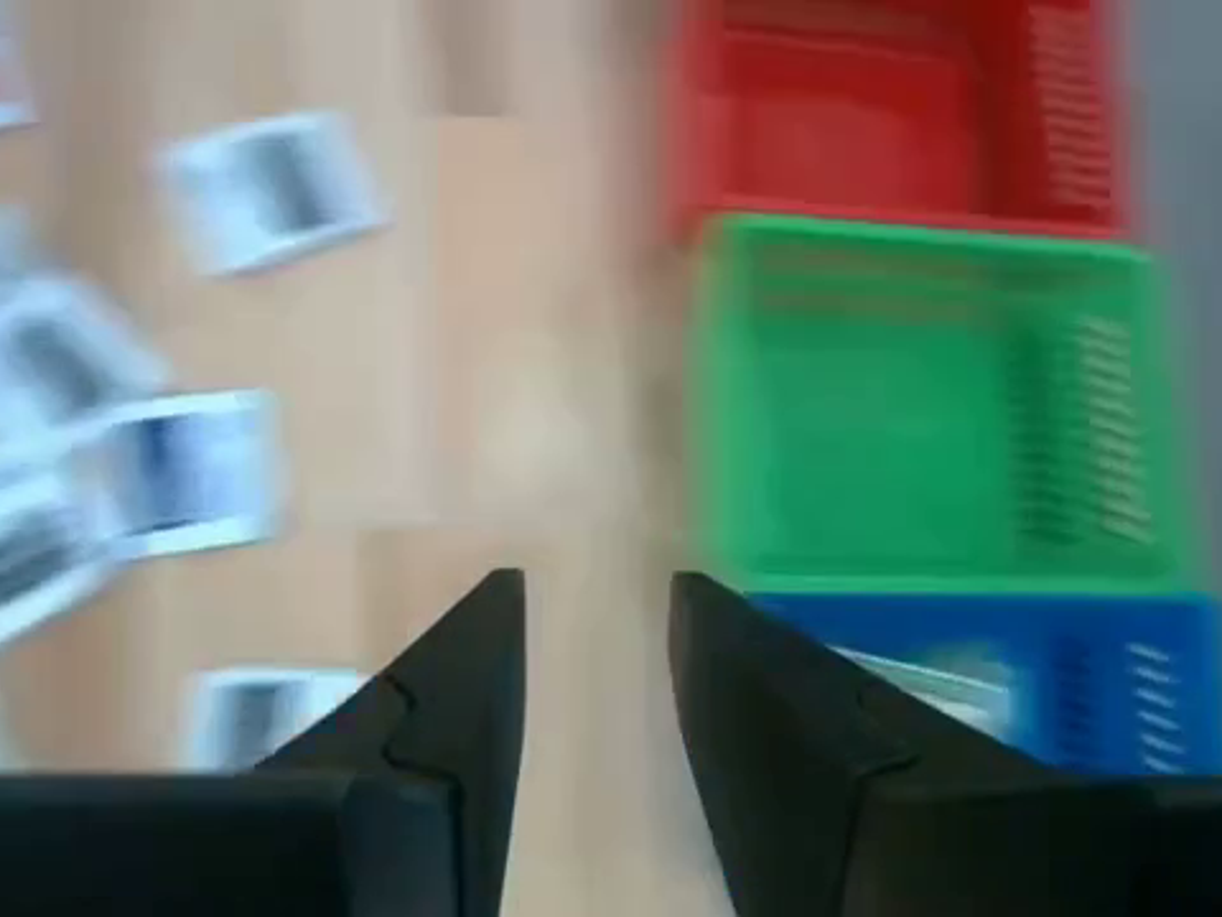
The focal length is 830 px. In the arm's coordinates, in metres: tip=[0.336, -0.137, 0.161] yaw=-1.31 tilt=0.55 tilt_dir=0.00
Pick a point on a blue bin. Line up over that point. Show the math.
Blue bin: at (1131, 691)
Where the gripper would land: (475, 608)
Offset right in the image ≈ 0.212 m
Offset up in the image ≈ -0.027 m
Image right, in the arm's axes = (cos(yaw), sin(yaw)) = (cos(-1.31), sin(-1.31)) = (0.258, -0.966)
Image up, in the arm's axes = (-sin(yaw), cos(yaw)) = (0.966, 0.258)
Move = offset right * image right + offset up * image up = 0.212 * (0.258, -0.966) + (-0.027) * (0.966, 0.258) = (0.029, -0.212) m
Target = tip + move = (0.336, -0.137) + (0.029, -0.212) = (0.365, -0.349) m
Length of the move = sqrt(0.029^2 + (-0.212)^2) = 0.214 m
Lined up to begin with (within 0.02 m)? 0.214 >= 0.02, so no
